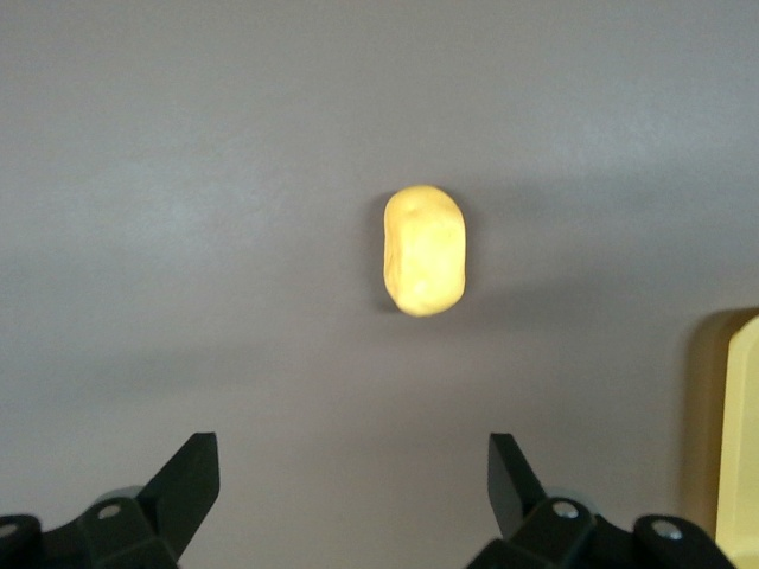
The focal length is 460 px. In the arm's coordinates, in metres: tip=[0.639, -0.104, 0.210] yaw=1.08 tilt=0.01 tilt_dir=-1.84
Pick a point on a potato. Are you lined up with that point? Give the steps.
Potato: pixel (425, 234)
Spot straight below the gripper: (374, 341)
Offset right in the picture ≈ 0.038 m
Offset up in the picture ≈ 0.085 m
Picture right, in the arm's axes = (cos(yaw), sin(yaw)) = (cos(1.08), sin(1.08)) = (0.471, 0.882)
Picture up, in the arm's axes = (-sin(yaw), cos(yaw)) = (-0.882, 0.471)
Move = offset right × picture right + offset up × picture up = 0.038 × (0.471, 0.882) + 0.085 × (-0.882, 0.471) = (-0.057, 0.074) m
Goal = tip + move = (0.639, -0.104) + (-0.057, 0.074) = (0.582, -0.030) m
Length of the move = √((-0.057)² + 0.074²) = 0.093 m
Lined up (within 0.02 m)? 0.093 ≥ 0.02, so no
